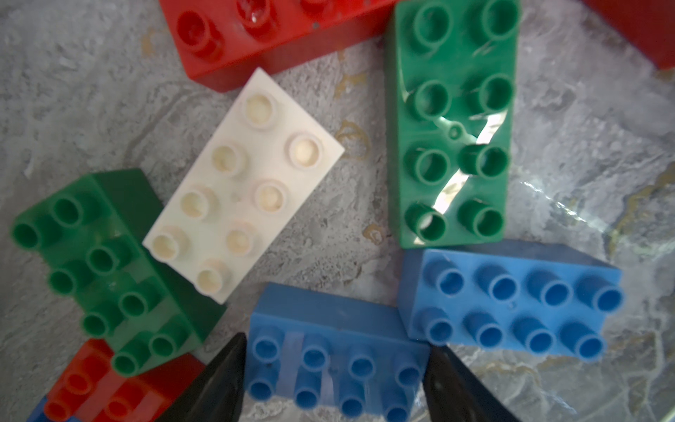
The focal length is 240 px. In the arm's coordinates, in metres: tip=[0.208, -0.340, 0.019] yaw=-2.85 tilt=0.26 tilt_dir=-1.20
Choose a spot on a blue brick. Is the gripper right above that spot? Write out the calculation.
Blue brick: at (321, 318)
Going straight down, the gripper lands at: (335, 341)
Error right in the picture ≈ -0.006 m
Error up in the picture ≈ 0.016 m
Picture right, in the arm's axes = (cos(yaw), sin(yaw)) = (cos(-2.85), sin(-2.85)) = (-0.958, -0.287)
Picture up, in the arm's axes = (-sin(yaw), cos(yaw)) = (0.287, -0.958)
Move = error right · picture right + error up · picture up = -0.006 · (-0.958, -0.287) + 0.016 · (0.287, -0.958) = (0.010, -0.014) m
Goal = tip + move = (0.208, -0.340) + (0.010, -0.014) = (0.218, -0.354) m
Length of the move = √(0.010² + (-0.014)²) = 0.017 m
Lined up (within 0.02 m)? 0.017 < 0.02, so yes
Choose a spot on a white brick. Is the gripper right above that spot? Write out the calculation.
White brick: at (240, 182)
Going straight down, the gripper lands at: (335, 341)
Error right in the picture ≈ -0.028 m
Error up in the picture ≈ 0.062 m
Picture right, in the arm's axes = (cos(yaw), sin(yaw)) = (cos(-2.85), sin(-2.85)) = (-0.958, -0.287)
Picture up, in the arm's axes = (-sin(yaw), cos(yaw)) = (0.287, -0.958)
Move = error right · picture right + error up · picture up = -0.028 · (-0.958, -0.287) + 0.062 · (0.287, -0.958) = (0.045, -0.051) m
Goal = tip + move = (0.208, -0.340) + (0.045, -0.051) = (0.253, -0.391) m
Length of the move = √(0.045² + (-0.051)²) = 0.068 m
Lined up (within 0.02 m)? 0.068 ≥ 0.02, so no
